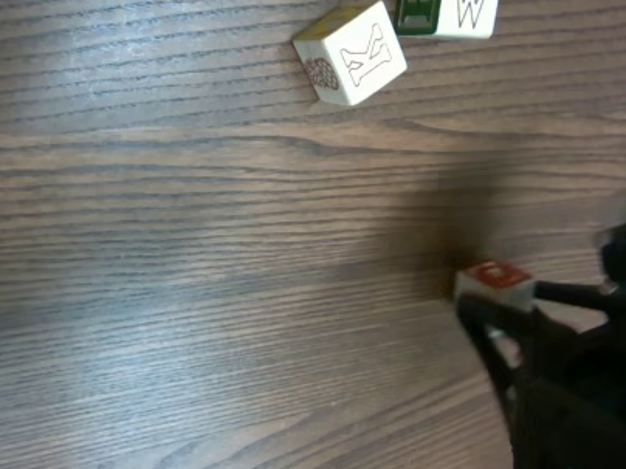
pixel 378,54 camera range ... 0.20 m
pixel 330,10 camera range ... 0.22 m
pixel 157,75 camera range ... 0.19 m
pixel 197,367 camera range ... 0.25 m
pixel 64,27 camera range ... 0.17 m
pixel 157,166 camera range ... 0.20 m
